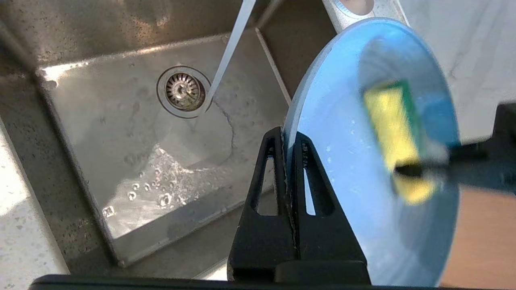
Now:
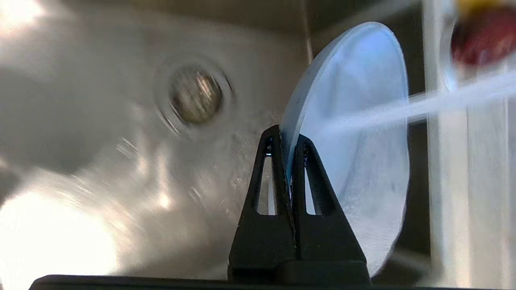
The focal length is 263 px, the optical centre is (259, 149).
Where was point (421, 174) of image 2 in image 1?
hidden
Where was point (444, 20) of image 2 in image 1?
out of view
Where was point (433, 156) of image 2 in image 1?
hidden
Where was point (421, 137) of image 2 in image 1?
hidden
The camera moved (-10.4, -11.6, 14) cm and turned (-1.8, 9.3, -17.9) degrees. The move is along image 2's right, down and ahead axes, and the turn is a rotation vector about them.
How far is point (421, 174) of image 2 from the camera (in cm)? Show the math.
Same point in image 1: hidden, so can't triangulate
Depth by eye ≈ 37.1 cm
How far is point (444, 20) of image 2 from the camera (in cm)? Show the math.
Same point in image 1: out of view, so can't triangulate
Depth by eye ≈ 34.1 cm
